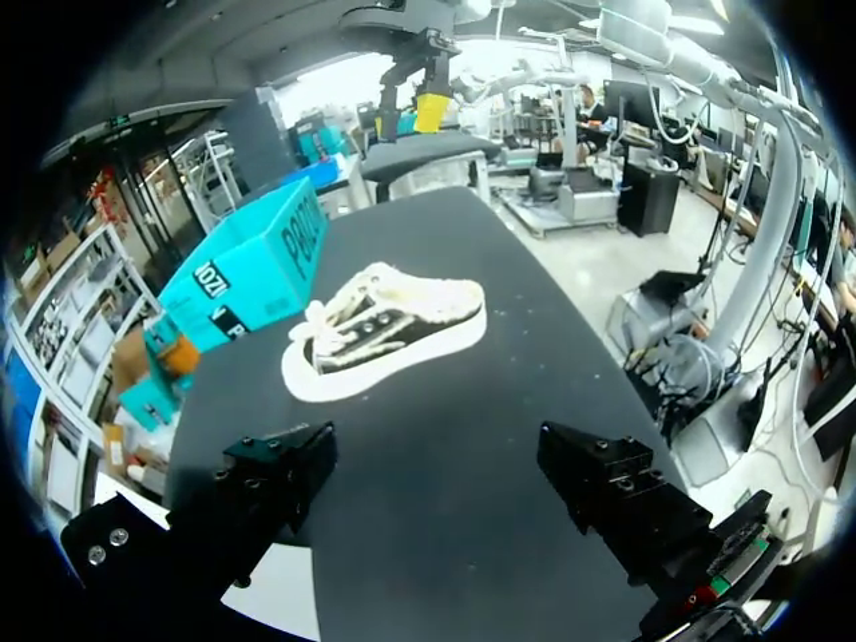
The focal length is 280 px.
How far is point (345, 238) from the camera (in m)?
0.62
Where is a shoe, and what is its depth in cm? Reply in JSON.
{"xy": [391, 320], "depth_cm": 27.3}
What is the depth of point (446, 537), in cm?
19.6
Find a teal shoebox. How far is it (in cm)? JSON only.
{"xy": [245, 280], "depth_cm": 37.6}
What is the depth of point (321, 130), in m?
1.42
